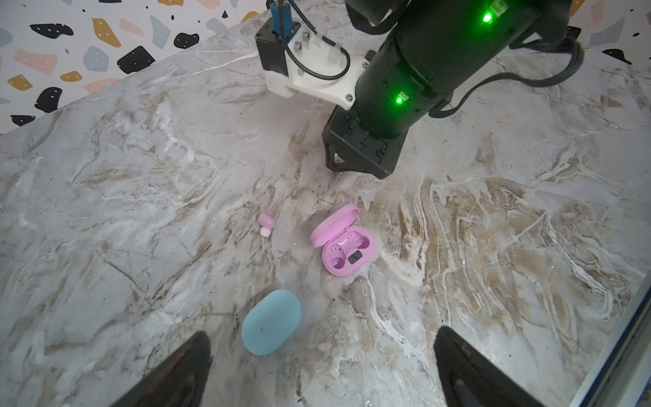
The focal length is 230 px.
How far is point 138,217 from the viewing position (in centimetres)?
28.9

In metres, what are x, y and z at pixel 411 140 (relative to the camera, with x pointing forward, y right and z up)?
(0.322, 0.127, 0.097)

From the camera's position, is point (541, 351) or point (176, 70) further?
point (176, 70)

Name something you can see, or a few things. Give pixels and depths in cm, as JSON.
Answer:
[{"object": "pink case", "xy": [347, 243], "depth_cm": 24.4}]

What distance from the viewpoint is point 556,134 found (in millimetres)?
317

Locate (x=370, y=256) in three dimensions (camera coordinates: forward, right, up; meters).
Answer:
(0.240, 0.052, -0.041)

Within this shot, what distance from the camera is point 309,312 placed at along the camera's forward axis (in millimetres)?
235

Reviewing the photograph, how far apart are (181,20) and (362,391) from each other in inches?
24.38

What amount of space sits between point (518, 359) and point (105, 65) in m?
0.705

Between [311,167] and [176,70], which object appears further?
[176,70]

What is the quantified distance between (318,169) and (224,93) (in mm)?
219

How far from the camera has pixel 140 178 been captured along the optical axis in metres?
0.315

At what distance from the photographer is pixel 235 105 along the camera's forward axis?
36.8 centimetres

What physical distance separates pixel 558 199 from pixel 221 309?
0.411m

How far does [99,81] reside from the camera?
16.19 inches

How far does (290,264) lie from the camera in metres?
0.257

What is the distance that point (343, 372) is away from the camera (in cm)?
21.2

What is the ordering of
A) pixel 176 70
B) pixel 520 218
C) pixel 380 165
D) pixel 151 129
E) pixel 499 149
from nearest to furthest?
pixel 380 165
pixel 520 218
pixel 499 149
pixel 151 129
pixel 176 70
